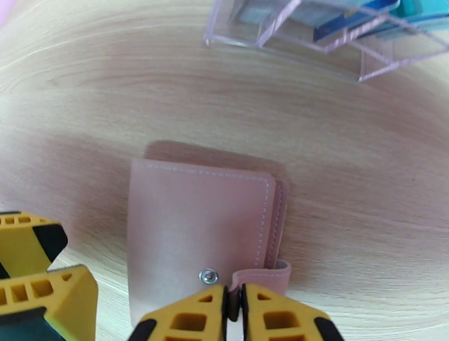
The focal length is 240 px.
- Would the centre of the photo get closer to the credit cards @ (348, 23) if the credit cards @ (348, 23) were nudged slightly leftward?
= yes
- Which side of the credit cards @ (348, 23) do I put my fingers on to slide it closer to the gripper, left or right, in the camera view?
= right
